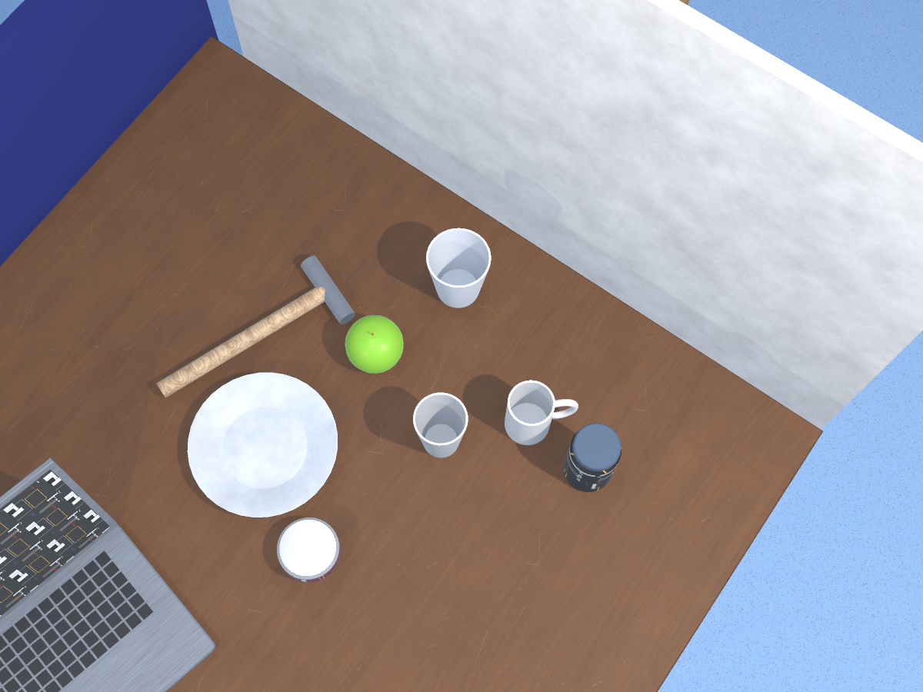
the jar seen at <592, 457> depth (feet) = 5
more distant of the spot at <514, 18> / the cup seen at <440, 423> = cup seen at <440, 423>
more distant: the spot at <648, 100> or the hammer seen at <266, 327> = hammer seen at <266, 327>
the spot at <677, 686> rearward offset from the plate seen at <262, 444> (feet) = 2
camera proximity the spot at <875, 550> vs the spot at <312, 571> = spot at <312, 571>
